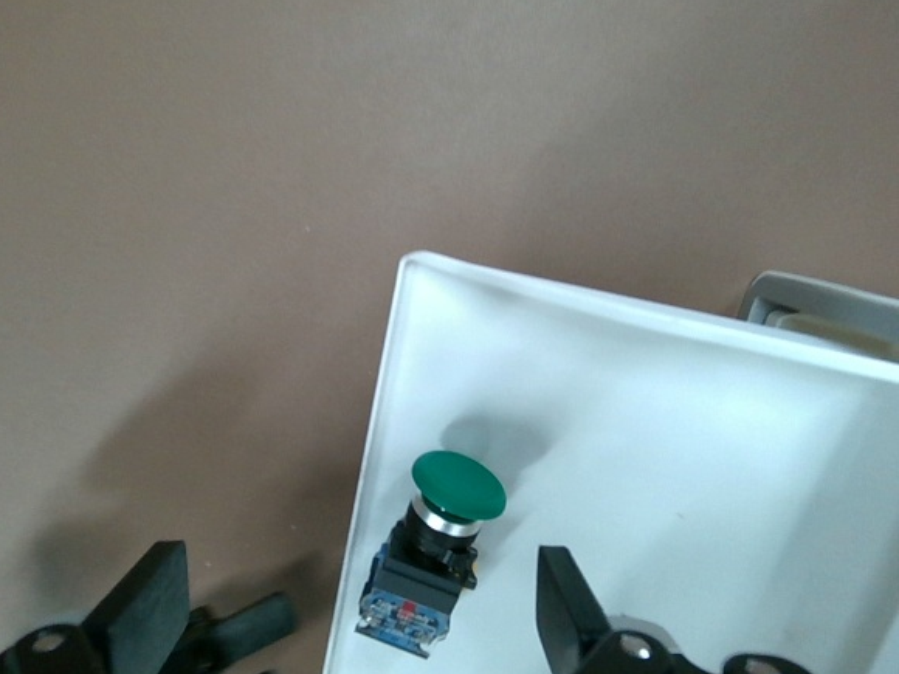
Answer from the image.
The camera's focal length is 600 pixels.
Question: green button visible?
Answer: Yes.

